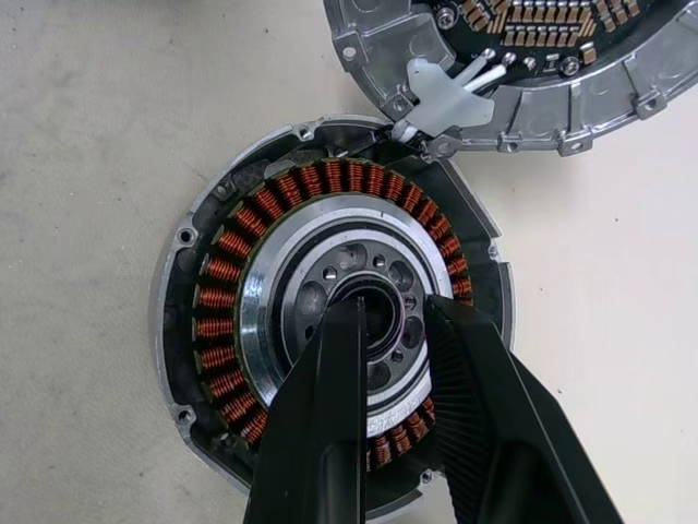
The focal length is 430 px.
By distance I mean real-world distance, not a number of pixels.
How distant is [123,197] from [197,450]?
0.058 m

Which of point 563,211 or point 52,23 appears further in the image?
point 563,211

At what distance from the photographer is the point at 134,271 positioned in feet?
0.325

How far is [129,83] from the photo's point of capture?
10.0 centimetres

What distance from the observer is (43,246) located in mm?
91

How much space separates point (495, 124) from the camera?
10.3cm

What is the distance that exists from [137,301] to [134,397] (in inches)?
0.86

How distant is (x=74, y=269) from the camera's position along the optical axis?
0.093 m

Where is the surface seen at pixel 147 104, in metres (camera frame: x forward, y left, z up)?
(0.101, 0.047, 0.037)

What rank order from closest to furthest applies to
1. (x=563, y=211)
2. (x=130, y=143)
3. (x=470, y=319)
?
(x=470, y=319) < (x=130, y=143) < (x=563, y=211)

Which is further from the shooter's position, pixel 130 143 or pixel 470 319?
pixel 130 143

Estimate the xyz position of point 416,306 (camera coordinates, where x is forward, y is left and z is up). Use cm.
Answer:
(10.8, -1.8, -1.1)

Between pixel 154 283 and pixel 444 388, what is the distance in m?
0.068

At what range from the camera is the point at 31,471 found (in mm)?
88

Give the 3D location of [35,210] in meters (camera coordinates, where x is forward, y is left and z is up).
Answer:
(0.090, 0.066, 0.011)

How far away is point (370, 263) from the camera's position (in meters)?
0.102

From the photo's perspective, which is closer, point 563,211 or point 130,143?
point 130,143

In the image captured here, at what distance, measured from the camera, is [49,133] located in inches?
3.62

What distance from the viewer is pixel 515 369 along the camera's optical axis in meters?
0.068

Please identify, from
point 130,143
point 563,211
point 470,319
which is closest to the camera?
point 470,319

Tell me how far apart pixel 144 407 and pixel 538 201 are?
0.150 metres

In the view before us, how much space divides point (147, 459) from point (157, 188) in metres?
0.063

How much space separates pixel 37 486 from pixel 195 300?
0.051 metres
